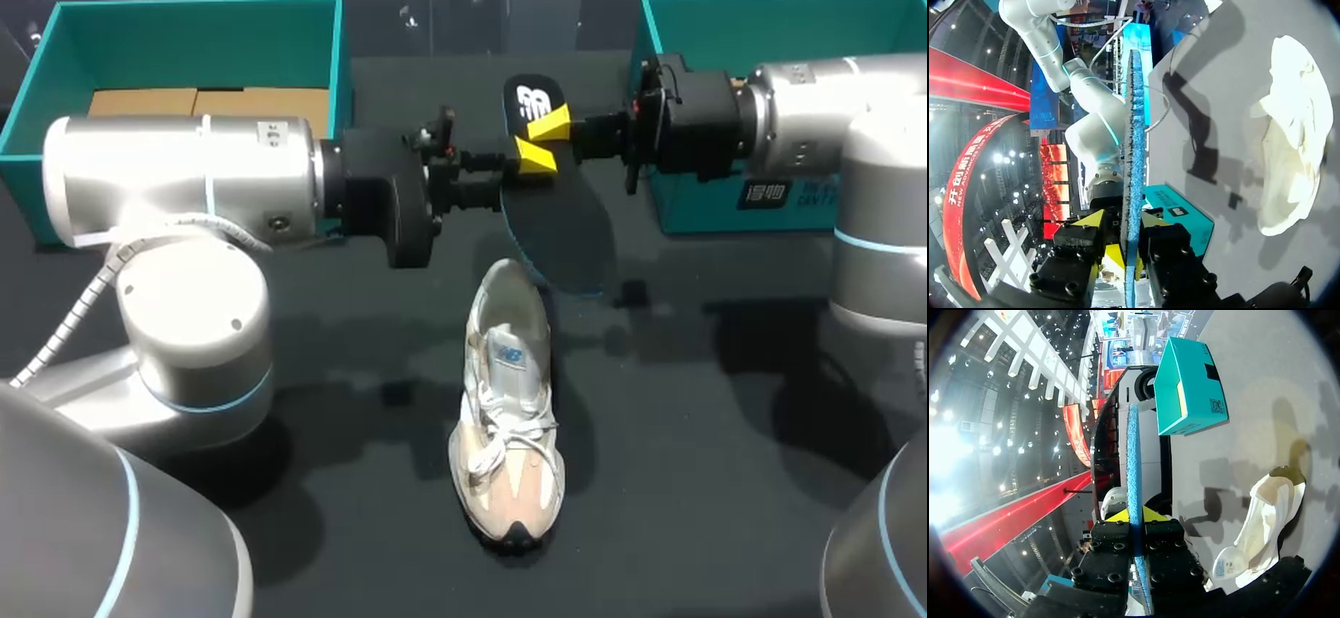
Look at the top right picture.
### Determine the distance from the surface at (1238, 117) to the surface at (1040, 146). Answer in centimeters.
approximately 586.4 centimeters

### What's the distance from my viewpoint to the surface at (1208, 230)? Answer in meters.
approximately 0.362 meters

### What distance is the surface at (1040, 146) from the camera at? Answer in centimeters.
approximately 486.3 centimeters

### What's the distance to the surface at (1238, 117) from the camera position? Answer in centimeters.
approximately 28.6 centimeters

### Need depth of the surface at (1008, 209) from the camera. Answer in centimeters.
approximately 343.6 centimeters

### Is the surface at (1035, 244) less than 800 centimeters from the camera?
yes

